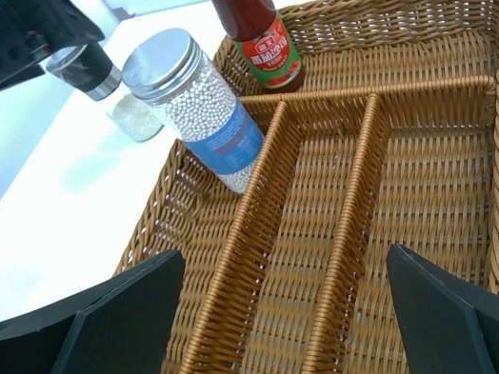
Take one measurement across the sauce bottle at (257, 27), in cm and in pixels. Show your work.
Actual span ≈ 4.8 cm
Edge pixels: (233, 40), (279, 16)
Span in pixels = √((279 − 233)² + (40 − 16)²) = 52 px
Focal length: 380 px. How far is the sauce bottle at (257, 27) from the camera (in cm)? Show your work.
Depth = focal length × actual span / span in pixels = 380 × 4.8 / 52 = 35.1 cm
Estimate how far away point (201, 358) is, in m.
0.25
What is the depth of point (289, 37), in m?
0.37
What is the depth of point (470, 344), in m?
0.08
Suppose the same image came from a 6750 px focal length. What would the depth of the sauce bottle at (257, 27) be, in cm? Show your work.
Depth = focal length × actual span / span in pixels = 6750 × 4.8 / 52 = 623.1 cm
